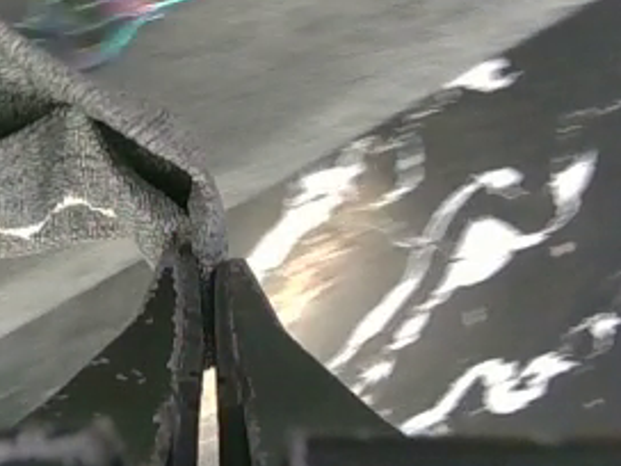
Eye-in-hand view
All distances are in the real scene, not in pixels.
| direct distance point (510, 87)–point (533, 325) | 0.07 m |
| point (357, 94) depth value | 0.21 m |
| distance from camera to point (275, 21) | 0.20 m |
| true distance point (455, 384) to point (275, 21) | 0.11 m |
